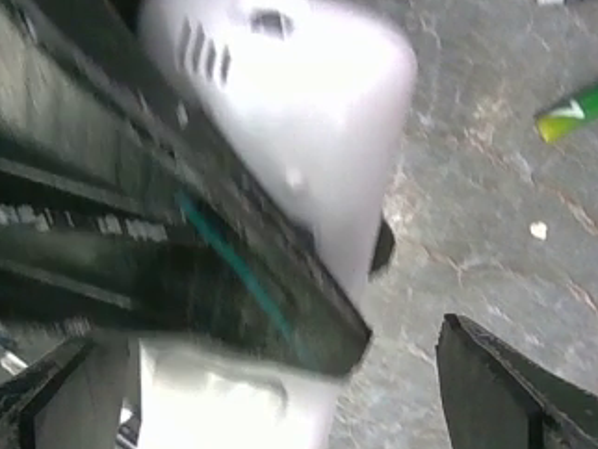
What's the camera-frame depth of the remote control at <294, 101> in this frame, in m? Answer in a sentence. I'd estimate 0.107 m.
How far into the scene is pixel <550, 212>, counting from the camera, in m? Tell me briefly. Approximately 0.298 m.
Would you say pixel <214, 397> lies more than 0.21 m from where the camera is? nope
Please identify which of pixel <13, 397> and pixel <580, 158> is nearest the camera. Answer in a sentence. Pixel <13, 397> is closer to the camera.
